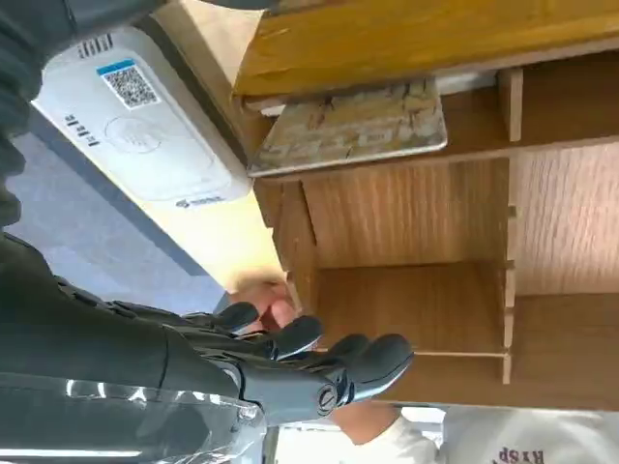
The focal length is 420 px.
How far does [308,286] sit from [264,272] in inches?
7.69

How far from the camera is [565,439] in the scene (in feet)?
2.329

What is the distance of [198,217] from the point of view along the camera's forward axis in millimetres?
344

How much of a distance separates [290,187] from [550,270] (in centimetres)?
14.4

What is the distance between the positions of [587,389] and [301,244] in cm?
15.6

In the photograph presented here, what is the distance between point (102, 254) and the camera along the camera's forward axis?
6.816 feet

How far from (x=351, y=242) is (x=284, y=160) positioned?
128 mm

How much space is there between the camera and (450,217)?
0.700 ft

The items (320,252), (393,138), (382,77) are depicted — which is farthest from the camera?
(320,252)

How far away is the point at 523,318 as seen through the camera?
22.8cm

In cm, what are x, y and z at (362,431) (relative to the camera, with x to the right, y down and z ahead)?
(7.9, 30.0, 62.5)

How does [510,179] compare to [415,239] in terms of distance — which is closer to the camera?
[510,179]

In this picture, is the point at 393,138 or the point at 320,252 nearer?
the point at 393,138

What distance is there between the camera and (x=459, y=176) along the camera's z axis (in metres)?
0.199

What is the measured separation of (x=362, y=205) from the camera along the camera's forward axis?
22.0 centimetres

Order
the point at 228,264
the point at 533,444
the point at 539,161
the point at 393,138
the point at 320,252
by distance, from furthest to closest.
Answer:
the point at 533,444 > the point at 228,264 > the point at 320,252 > the point at 539,161 > the point at 393,138

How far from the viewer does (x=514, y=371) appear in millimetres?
214

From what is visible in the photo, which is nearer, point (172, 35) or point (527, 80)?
point (527, 80)

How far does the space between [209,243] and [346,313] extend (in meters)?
0.186

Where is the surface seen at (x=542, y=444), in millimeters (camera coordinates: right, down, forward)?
(398, 364, 713)

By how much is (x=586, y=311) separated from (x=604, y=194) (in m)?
0.066

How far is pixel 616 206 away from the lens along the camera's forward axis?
195 millimetres

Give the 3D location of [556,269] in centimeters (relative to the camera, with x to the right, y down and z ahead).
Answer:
(13.0, 2.0, 22.0)
